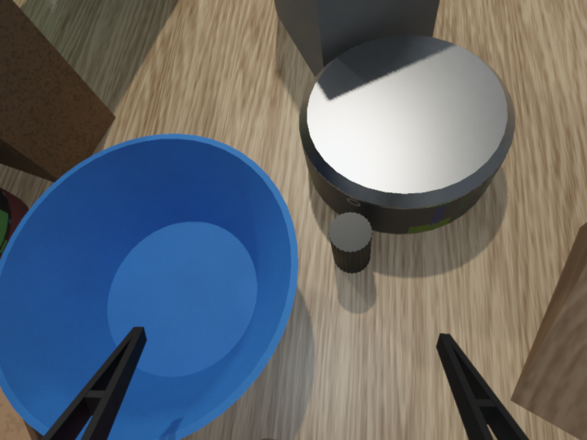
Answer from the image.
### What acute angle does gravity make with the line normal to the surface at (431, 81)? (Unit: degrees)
0

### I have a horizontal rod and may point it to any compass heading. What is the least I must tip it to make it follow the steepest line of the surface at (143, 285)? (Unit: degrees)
0

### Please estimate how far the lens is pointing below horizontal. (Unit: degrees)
65

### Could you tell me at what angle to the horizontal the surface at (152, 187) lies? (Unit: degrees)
61

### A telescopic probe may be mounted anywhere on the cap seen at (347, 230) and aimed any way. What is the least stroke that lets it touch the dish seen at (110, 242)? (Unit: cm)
1.6

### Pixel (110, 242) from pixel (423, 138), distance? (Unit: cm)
14.1

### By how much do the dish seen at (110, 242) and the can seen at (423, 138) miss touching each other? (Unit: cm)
2.1

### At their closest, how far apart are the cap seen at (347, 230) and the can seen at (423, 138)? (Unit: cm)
0.4

